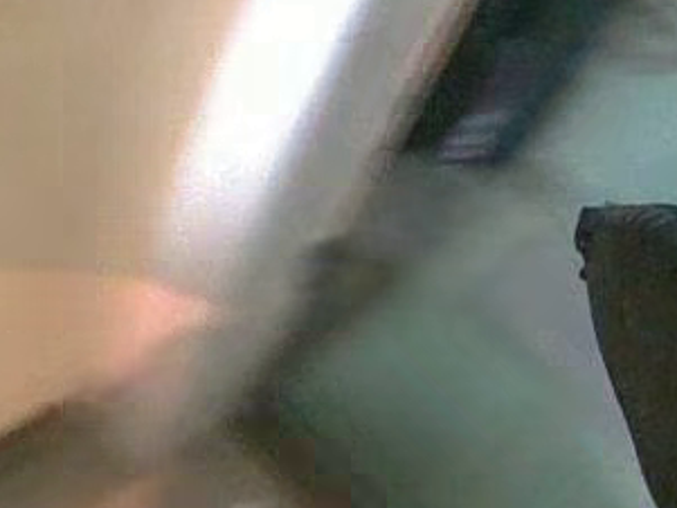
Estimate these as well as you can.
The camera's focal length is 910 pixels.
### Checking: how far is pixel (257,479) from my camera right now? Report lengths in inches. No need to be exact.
About 41 in.

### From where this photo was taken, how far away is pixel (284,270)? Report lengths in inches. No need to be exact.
About 35 in from the camera.

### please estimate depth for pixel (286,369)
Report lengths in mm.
I'd estimate 1032 mm.

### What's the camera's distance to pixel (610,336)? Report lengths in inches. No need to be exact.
Roughly 4 in.

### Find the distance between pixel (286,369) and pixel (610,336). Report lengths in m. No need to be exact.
~0.94 m

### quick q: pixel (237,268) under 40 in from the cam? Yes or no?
Yes

